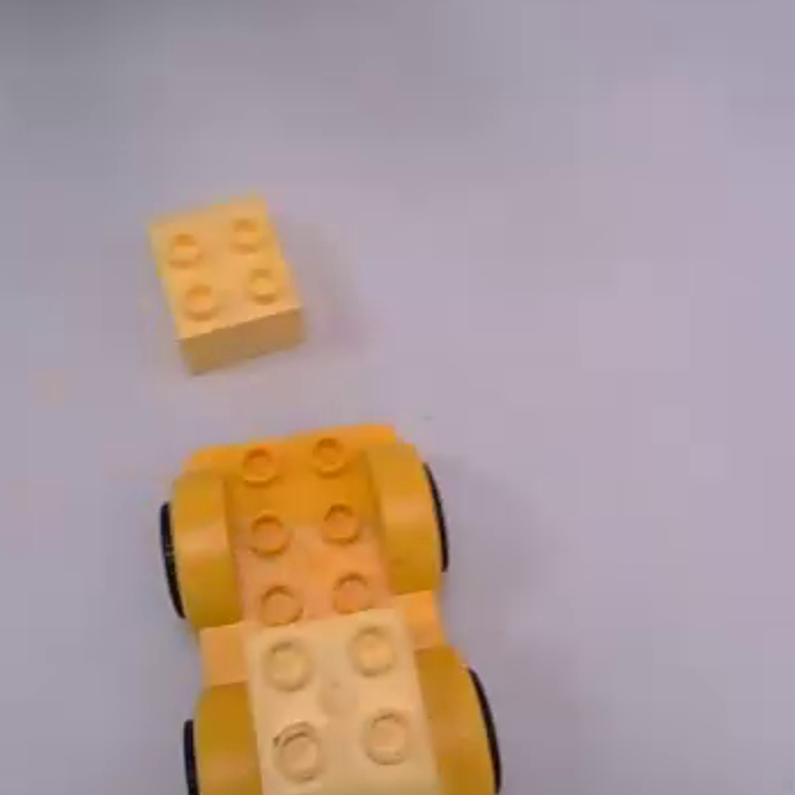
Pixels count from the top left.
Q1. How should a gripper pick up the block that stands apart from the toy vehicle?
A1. Grip it gently by two opposite sides and lift it straight up.

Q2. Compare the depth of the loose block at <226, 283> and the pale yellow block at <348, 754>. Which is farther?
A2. The loose block lies farther out.

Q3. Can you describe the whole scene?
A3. A yellow-orange toy vehicle with studs sits on a plain, pale greyish-purple surface, partly cut off by the bottom of the photo. A pale yellow block is attached to it, and another yellow block with four studs lies separately nearby.

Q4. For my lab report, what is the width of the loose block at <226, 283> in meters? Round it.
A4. 0.03 m

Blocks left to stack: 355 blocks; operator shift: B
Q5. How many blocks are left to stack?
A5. 355 blocks

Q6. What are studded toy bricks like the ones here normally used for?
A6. Building things in play

